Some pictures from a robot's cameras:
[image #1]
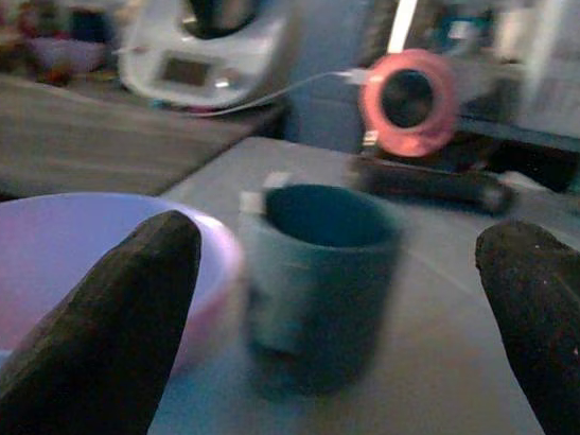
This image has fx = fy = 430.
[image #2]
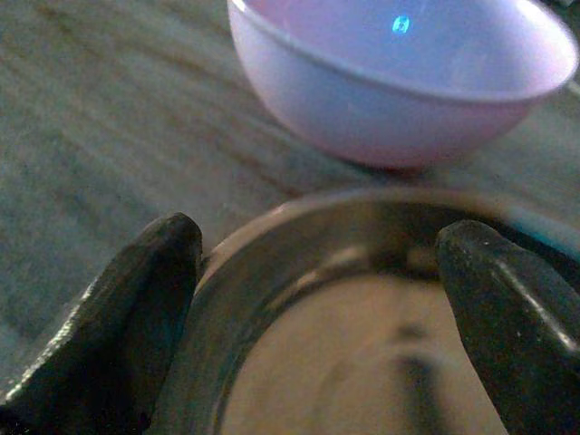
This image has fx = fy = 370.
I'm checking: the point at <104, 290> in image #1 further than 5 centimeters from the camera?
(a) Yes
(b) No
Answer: (a) Yes
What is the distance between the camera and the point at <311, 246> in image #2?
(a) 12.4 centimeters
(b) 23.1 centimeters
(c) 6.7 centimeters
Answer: (a) 12.4 centimeters
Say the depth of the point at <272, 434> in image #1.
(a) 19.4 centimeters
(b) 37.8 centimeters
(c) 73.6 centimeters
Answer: (a) 19.4 centimeters
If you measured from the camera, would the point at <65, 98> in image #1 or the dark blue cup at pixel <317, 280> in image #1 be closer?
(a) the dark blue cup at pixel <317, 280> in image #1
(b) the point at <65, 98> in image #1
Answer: (a) the dark blue cup at pixel <317, 280> in image #1
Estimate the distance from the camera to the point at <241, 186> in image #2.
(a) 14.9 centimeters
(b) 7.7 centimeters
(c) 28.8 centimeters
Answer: (a) 14.9 centimeters
